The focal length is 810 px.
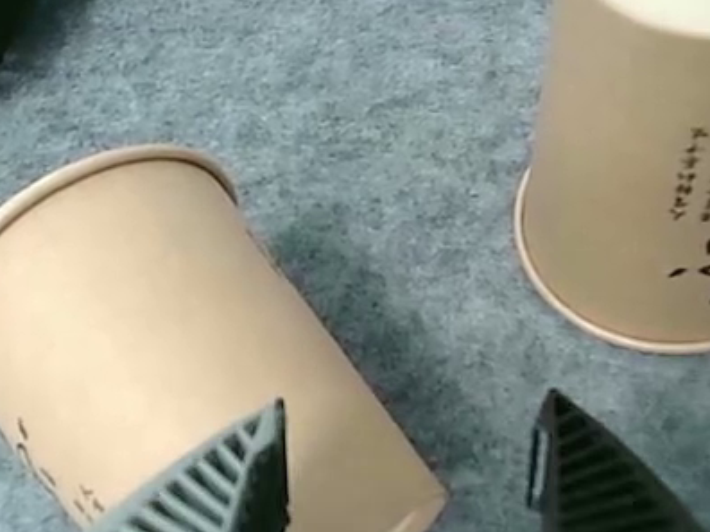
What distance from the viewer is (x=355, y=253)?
0.762ft

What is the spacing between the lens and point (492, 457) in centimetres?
19.6

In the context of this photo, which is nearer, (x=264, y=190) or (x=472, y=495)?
(x=472, y=495)

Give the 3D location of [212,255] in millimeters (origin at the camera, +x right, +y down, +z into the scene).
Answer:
(-30, -2, 170)

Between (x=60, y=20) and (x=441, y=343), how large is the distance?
0.197 metres

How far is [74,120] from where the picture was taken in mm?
281

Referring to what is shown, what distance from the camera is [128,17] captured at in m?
0.300

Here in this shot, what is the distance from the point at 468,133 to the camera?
0.244 m

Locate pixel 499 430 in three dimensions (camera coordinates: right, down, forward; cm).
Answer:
(3.6, 4.1, 20.0)

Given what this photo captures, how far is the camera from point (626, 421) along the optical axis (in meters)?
0.196

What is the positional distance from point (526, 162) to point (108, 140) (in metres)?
0.138

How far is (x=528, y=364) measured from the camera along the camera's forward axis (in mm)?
207

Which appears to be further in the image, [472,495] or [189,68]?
[189,68]

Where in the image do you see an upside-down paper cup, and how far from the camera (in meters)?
[707,101], 0.142 meters

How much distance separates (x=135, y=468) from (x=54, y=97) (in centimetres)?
18.1

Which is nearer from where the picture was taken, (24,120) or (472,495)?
(472,495)

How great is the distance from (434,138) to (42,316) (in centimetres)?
13.0

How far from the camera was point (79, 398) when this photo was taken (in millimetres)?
155
